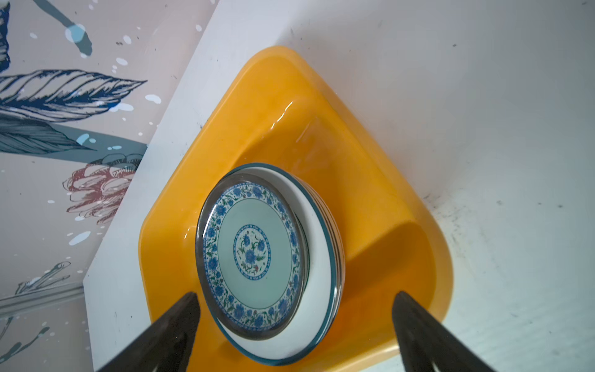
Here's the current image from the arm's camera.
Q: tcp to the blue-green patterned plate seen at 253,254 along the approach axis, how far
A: 0.104 m.
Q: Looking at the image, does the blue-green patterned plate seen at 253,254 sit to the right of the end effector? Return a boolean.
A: false
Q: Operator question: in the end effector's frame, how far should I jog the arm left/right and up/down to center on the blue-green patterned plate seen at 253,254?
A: Left: 0.047 m; down: 0.074 m.
